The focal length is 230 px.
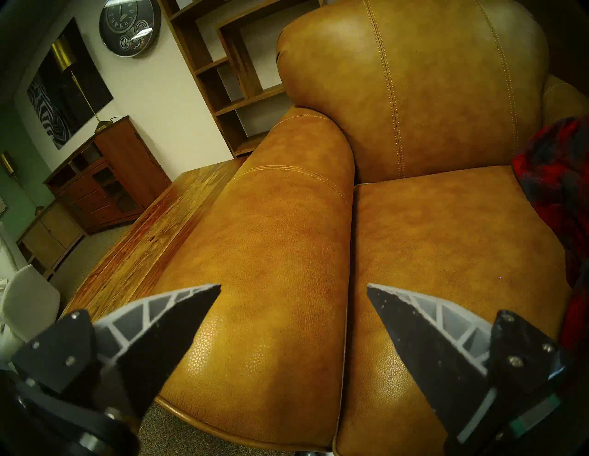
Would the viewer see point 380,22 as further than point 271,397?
Yes

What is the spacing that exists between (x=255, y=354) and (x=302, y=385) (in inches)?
2.03

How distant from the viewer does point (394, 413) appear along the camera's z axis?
0.21 meters

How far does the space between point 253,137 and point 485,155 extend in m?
1.57

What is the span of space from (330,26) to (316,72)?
0.12 metres

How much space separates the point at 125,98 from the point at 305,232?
2.32 m

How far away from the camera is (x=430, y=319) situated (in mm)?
70

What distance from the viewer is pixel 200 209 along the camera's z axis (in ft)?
2.71

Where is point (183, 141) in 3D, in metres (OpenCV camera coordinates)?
(-0.957, -0.753, 1.868)

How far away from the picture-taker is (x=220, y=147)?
1.83 meters

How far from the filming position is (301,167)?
37.8 centimetres

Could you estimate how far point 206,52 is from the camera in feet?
4.42

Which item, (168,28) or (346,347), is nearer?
(346,347)

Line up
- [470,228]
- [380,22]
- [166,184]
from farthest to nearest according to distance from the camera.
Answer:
[166,184]
[380,22]
[470,228]

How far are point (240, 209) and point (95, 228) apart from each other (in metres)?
3.11

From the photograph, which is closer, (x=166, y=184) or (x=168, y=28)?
(x=168, y=28)

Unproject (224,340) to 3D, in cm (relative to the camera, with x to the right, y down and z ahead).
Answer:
(-5.6, 9.4, 17.7)

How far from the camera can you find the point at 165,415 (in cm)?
70.3

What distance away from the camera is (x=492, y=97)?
393 mm

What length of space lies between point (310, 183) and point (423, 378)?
1.014 ft

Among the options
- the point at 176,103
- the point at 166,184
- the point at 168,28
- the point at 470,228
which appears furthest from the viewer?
the point at 166,184

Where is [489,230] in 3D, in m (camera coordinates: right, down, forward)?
(0.302, 0.006, 0.303)

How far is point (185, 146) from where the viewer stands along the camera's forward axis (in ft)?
6.23
